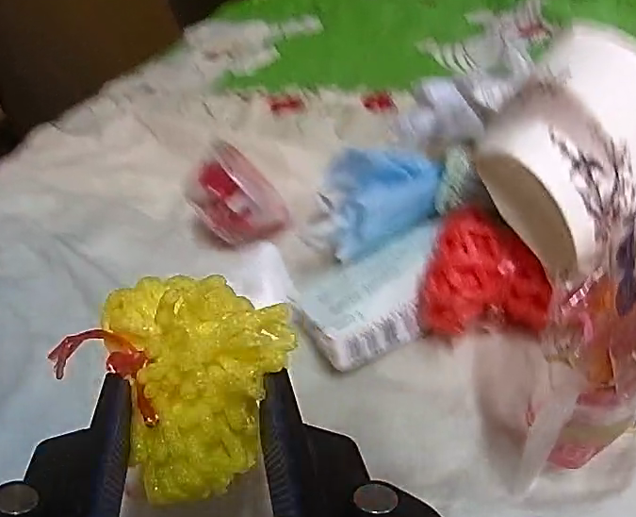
Checking the spot at column 76, row 282 against the spot at column 451, row 291, the farther from the camera turns out to be the spot at column 76, row 282.
Straight-line distance, the spot at column 366, row 284 to the spot at column 451, row 291: 1.5 inches.
The estimated depth of the spot at column 366, row 284 from the camera is 9.0 inches.
Checking the spot at column 159, row 107 against the spot at column 496, row 426, the farther from the camera turns out to be the spot at column 159, row 107.
Of the spot at column 445, row 446 and the spot at column 518, row 30, the more distant from the viewpoint is the spot at column 518, row 30.
